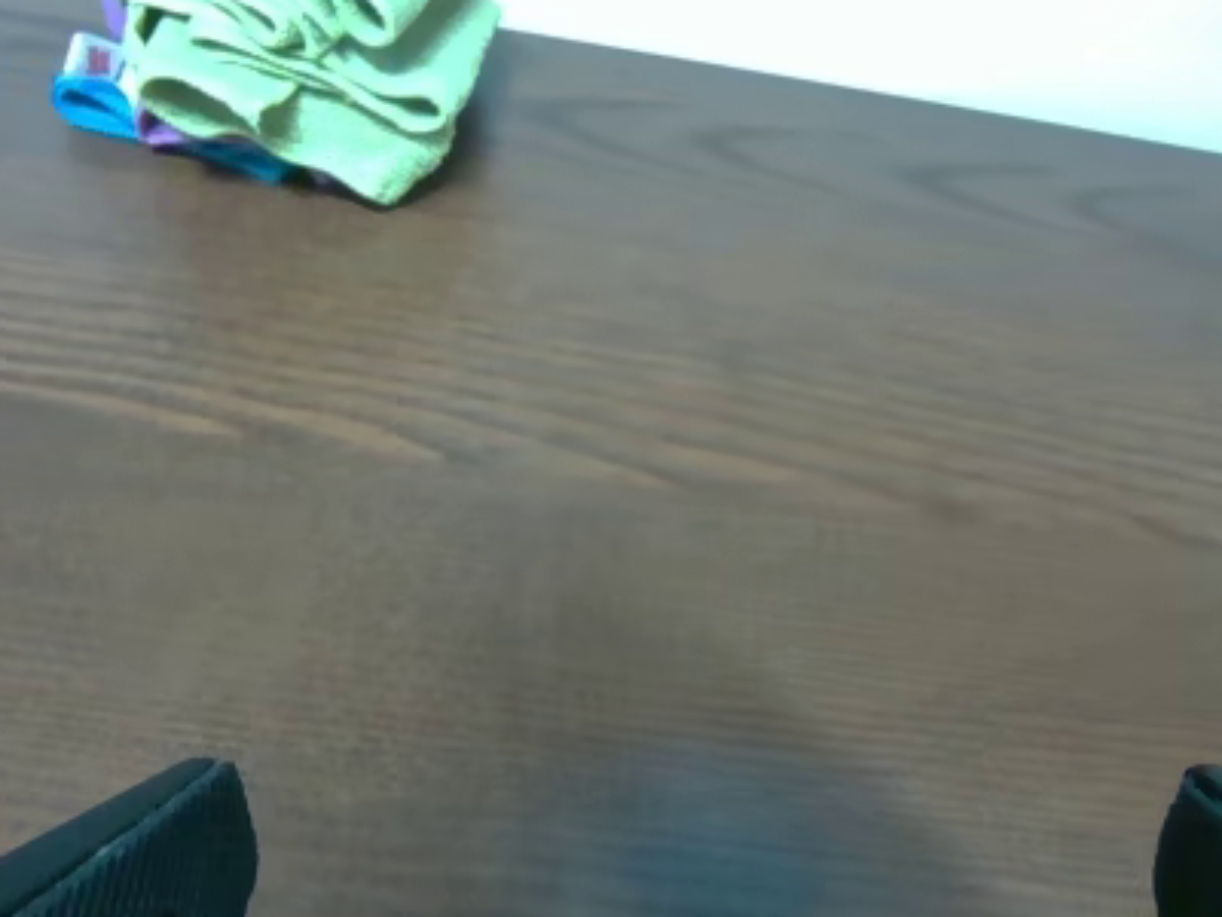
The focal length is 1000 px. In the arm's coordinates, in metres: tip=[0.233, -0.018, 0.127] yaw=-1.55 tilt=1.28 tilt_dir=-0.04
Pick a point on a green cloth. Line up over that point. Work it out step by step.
Green cloth: at (313, 22)
Going straight down, the gripper lands: below the picture
Gap right in the picture ≈ -0.131 m
Gap up in the picture ≈ 0.327 m
Picture right, in the arm's axes = (cos(yaw), sin(yaw)) = (cos(-1.55), sin(-1.55)) = (0.021, -1.000)
Picture up, in the arm's axes = (-sin(yaw), cos(yaw)) = (1.000, 0.021)
Move = gap right · picture right + gap up · picture up = -0.131 · (0.021, -1.000) + 0.327 · (1.000, 0.021) = (0.324, 0.138) m
Target = tip + move = (0.233, -0.018) + (0.324, 0.138) = (0.557, 0.120) m
Distance to move = √(0.324² + 0.138²) = 0.352 m
Lined up before the move (within 0.02 m)? 0.352 ≥ 0.02, so no
